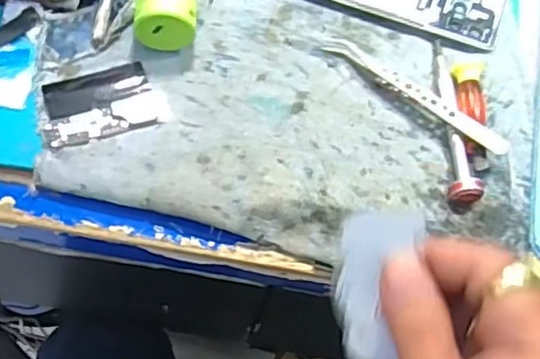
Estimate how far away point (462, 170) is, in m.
0.339
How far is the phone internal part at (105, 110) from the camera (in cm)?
35.5
